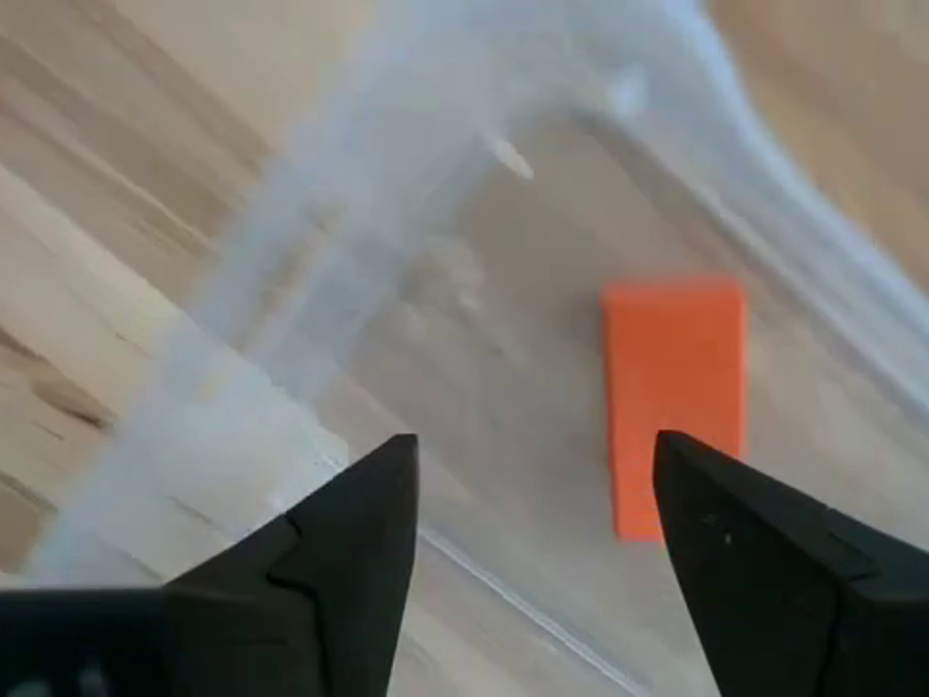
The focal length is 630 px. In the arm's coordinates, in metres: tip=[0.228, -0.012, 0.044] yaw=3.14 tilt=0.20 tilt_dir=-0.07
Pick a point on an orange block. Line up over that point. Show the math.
Orange block: at (672, 403)
Where the gripper would land: (569, 350)
Gap right in the picture ≈ 0.026 m
Gap up in the picture ≈ -0.011 m
Picture right, in the arm's axes = (cos(yaw), sin(yaw)) = (cos(3.14), sin(3.14)) = (-1.000, 0.002)
Picture up, in the arm's axes = (-sin(yaw), cos(yaw)) = (-0.002, -1.000)
Move = gap right · picture right + gap up · picture up = 0.026 · (-1.000, 0.002) + (-0.011) · (-0.002, -1.000) = (-0.026, 0.011) m
New position = tip + move = (0.228, -0.012) + (-0.026, 0.011) = (0.202, -0.001) m
Length of the move = √((-0.026)² + 0.011²) = 0.028 m
Lined up already (within 0.02 m)? 0.028 ≥ 0.02, so no
